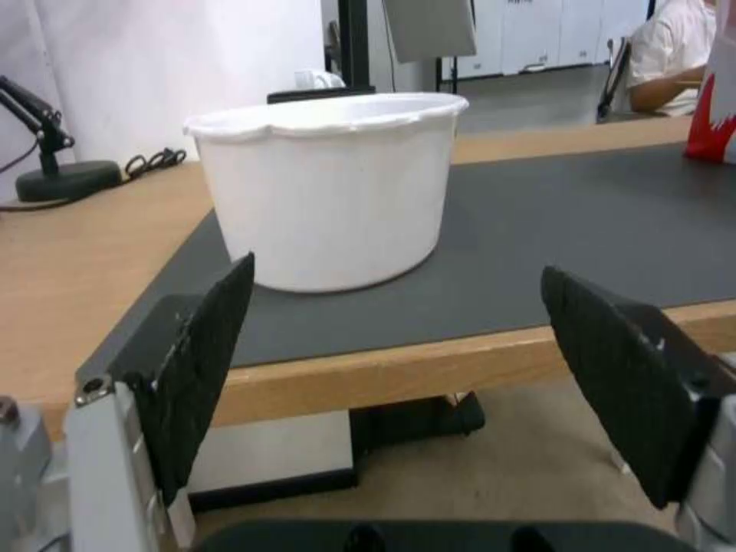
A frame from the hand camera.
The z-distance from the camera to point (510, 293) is 10.8 in.
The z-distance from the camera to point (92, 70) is 29.2 in.
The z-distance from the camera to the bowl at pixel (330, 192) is 9.6 in.
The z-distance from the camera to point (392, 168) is 9.9 in.
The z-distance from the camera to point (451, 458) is 46.1 in.
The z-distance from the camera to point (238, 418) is 9.2 in.
